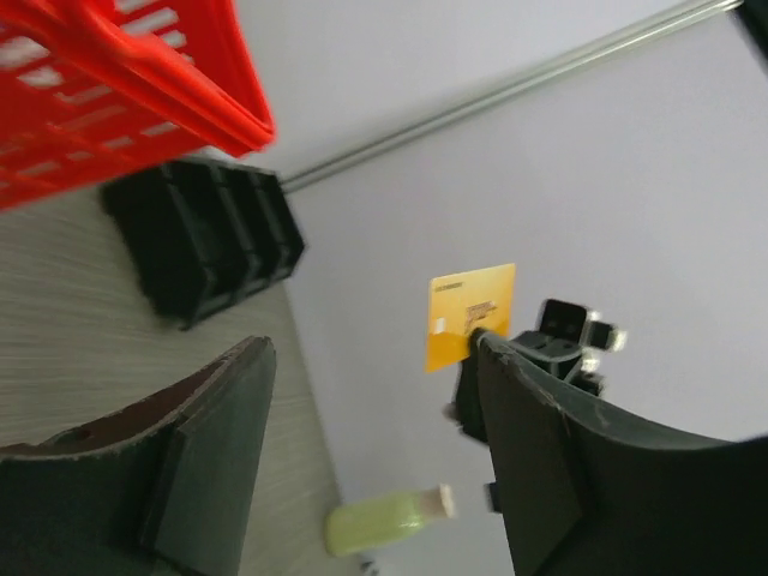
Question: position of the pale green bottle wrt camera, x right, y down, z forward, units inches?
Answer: (-1.0, 13.1, 26.2)

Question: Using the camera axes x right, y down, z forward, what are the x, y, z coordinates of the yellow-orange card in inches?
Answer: (1.9, 0.2, 10.7)

